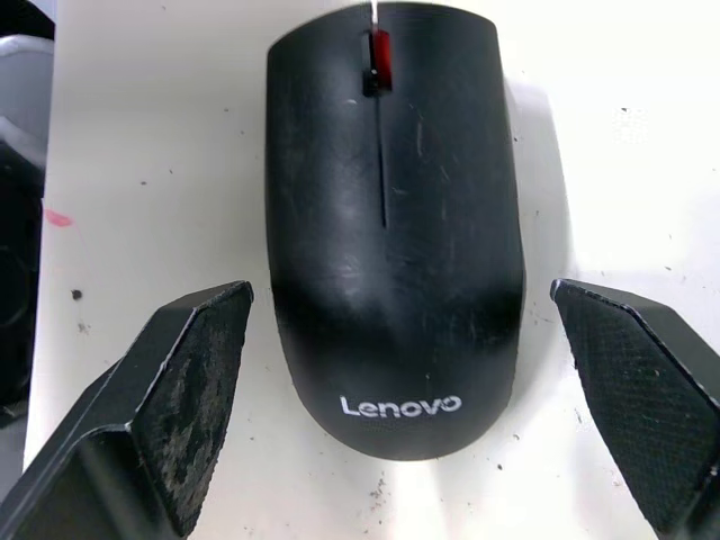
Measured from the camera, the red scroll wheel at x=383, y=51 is 99 millimetres away.
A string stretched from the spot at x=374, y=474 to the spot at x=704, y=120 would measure 135 millimetres.
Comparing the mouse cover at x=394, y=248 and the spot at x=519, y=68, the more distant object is the spot at x=519, y=68.
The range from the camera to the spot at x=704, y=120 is 123 millimetres.
